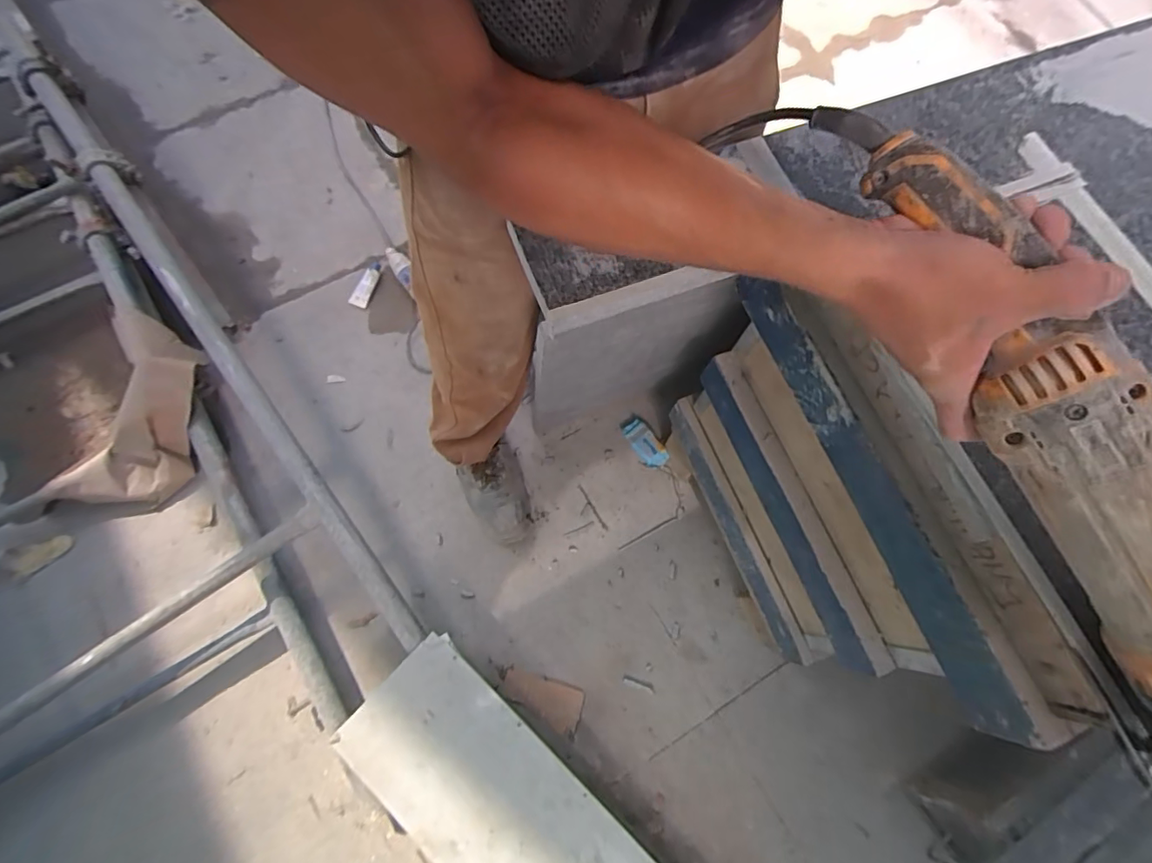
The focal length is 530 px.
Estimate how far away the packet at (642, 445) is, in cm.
113.5
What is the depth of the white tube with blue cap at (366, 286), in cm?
123.4
